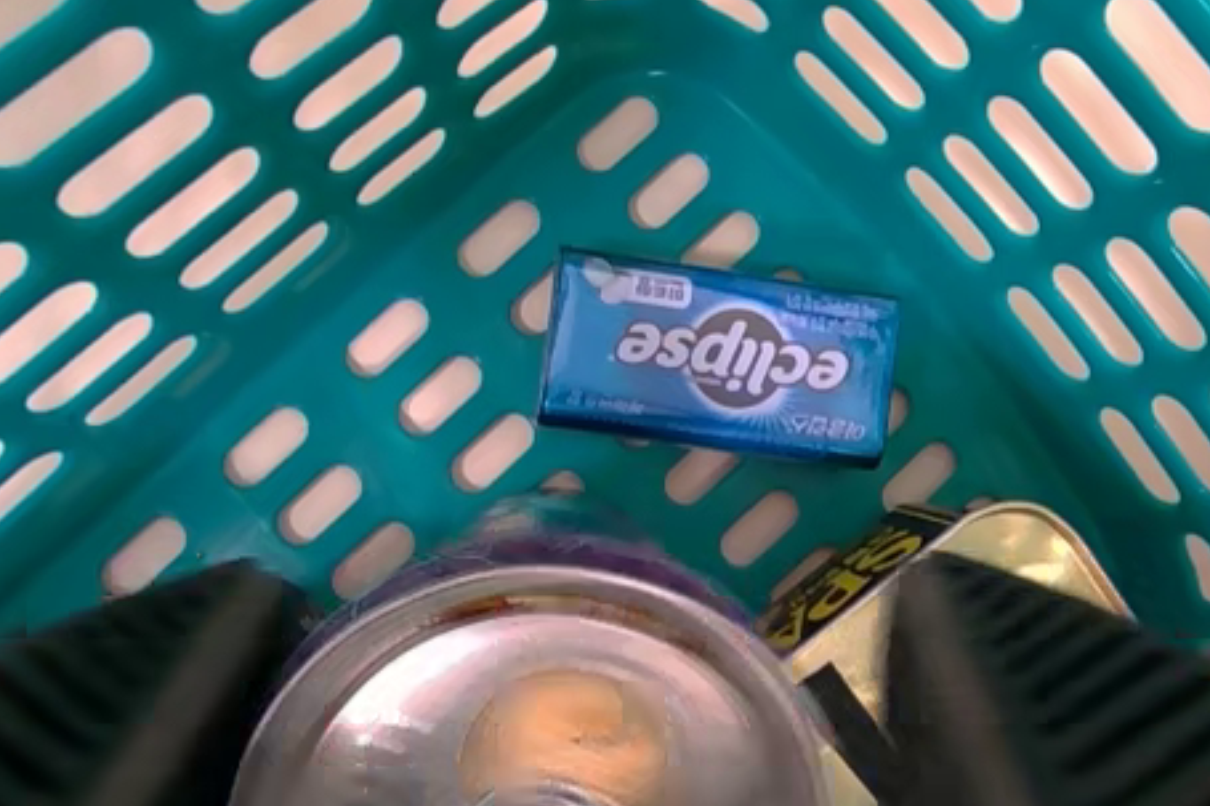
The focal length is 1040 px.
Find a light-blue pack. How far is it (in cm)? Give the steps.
Position in the image: (708, 357)
Edge pixels: (548, 335), (890, 381)
Apparent span = √((890 - 548)² + (381 - 335)²) = 345 px
Real span ≈ 7.5 cm
Distance from the camera = focal length · real span / apparent span = 1040 · 7.5 / 345 = 22.6 cm
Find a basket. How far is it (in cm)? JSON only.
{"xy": [206, 166], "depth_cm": 15.9}
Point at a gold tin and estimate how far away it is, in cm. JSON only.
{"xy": [833, 618], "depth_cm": 20.5}
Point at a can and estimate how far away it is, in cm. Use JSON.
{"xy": [533, 804], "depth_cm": 9.2}
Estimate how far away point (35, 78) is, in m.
0.12
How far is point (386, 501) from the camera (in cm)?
23.8
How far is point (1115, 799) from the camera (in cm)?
8.0
